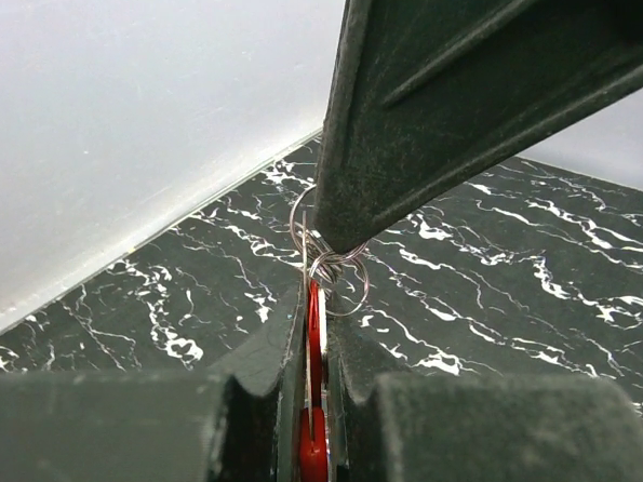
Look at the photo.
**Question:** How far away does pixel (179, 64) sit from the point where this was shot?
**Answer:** Approximately 21.4 in.

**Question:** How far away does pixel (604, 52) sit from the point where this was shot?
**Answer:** Approximately 3.1 in.

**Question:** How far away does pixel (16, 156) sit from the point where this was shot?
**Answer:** Approximately 17.3 in.

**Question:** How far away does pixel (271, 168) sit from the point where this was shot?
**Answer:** Approximately 26.6 in.

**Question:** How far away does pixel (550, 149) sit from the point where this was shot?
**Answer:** Approximately 25.4 in.

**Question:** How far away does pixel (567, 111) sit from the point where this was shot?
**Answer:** Approximately 3.1 in.

